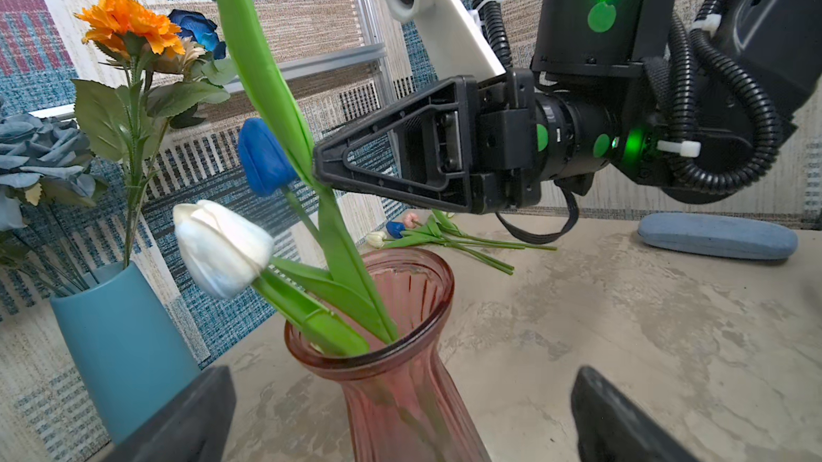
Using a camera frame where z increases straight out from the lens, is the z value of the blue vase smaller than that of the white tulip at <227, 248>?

No

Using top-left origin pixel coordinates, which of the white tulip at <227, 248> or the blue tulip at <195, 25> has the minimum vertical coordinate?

The blue tulip

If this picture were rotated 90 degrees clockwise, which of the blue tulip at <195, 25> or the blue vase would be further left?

The blue vase

